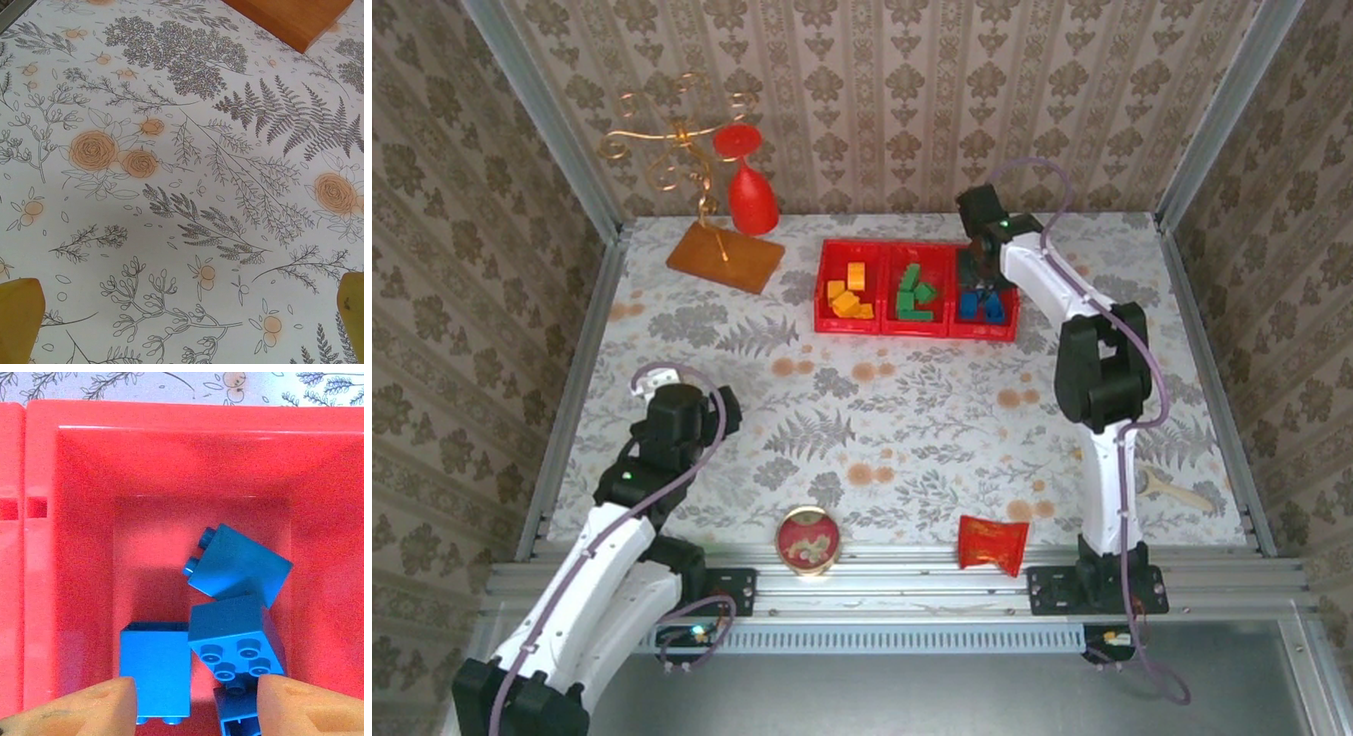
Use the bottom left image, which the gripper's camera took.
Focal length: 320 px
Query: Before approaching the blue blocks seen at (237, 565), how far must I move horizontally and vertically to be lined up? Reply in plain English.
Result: 1.9cm right and 1.2cm up to line up with the blue blocks seen at (237, 565).
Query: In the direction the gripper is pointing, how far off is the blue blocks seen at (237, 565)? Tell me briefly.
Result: About 6.3cm along the axis.
